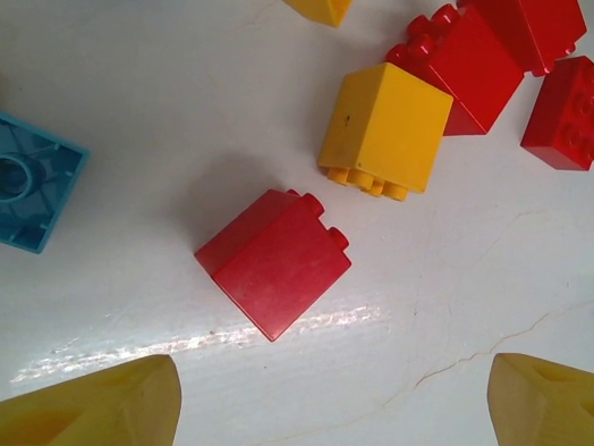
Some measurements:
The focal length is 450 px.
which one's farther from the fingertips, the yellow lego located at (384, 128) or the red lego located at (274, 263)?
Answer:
the yellow lego
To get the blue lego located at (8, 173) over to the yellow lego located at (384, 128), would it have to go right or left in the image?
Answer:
right
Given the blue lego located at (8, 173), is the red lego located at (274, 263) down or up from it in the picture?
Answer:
down
